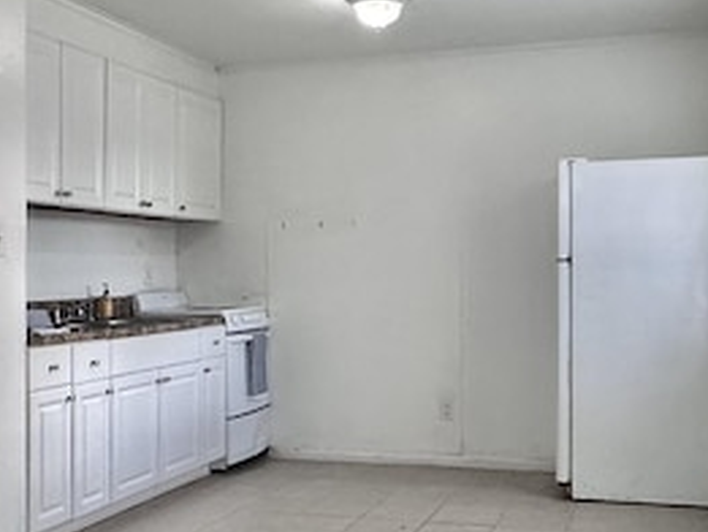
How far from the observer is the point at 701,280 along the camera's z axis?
4678mm

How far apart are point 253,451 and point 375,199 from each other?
67.7 inches

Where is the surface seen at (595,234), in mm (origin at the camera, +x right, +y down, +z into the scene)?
(1220, -154, 4849)

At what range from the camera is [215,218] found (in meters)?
6.11

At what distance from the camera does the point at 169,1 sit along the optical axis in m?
4.68

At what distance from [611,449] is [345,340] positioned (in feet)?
6.01

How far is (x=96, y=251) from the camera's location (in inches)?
214

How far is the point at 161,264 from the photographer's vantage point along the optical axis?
6.11 meters

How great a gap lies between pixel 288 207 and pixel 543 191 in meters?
1.60

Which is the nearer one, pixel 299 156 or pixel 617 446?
pixel 617 446

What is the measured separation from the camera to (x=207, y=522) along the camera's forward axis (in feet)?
14.6

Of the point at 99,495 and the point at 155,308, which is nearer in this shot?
the point at 99,495

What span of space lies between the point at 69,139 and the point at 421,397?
2575 mm

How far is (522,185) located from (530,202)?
0.11 metres

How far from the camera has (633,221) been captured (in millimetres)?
4798

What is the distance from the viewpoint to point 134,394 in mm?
4600

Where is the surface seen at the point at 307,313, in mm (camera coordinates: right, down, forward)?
(-295, 305, 6030)

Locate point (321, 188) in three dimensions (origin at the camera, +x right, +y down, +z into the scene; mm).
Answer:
(-208, -481, 6013)

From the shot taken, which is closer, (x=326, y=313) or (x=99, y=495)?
(x=99, y=495)

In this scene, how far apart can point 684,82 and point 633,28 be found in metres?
0.44

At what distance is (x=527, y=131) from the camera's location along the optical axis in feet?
18.5
